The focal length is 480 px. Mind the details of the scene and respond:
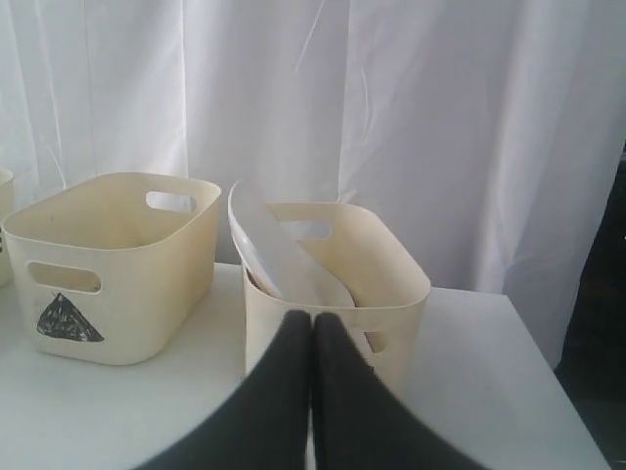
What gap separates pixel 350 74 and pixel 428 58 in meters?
0.112

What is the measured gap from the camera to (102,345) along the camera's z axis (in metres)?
0.523

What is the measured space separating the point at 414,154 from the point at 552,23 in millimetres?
247

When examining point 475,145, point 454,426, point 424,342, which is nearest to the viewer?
point 454,426

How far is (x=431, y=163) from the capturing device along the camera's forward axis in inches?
29.52

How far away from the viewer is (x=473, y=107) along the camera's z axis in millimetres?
716

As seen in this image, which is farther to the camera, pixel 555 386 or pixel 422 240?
pixel 422 240

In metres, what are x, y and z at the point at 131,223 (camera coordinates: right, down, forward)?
(-0.266, 0.016, 0.715)

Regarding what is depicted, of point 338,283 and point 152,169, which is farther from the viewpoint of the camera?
point 152,169

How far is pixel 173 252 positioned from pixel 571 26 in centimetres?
58.2

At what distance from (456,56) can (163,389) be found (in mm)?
572

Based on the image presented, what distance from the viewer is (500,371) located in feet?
1.851

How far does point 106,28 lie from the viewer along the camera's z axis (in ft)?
2.361

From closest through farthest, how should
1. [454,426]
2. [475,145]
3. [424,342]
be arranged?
[454,426]
[424,342]
[475,145]

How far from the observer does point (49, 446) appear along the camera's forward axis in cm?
43.8

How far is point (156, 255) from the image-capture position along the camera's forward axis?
484 millimetres

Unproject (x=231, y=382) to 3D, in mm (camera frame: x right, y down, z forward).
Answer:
(-87, 184, 527)

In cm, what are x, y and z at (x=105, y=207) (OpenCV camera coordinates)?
(-28.4, -0.8, 66.8)

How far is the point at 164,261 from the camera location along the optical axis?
1.631 ft

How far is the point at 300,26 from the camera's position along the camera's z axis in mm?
684

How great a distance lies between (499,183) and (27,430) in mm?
685

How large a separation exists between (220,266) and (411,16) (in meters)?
0.469

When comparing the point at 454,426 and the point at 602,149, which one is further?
the point at 602,149
